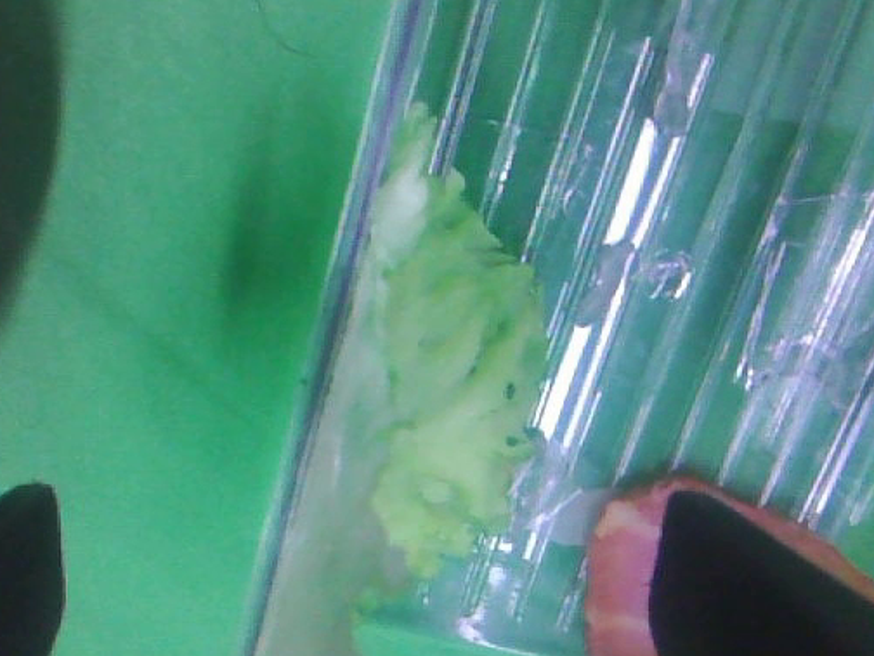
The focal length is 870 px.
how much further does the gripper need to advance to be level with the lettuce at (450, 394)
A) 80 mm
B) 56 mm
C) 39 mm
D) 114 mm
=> B)
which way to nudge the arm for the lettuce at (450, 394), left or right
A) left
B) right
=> B)
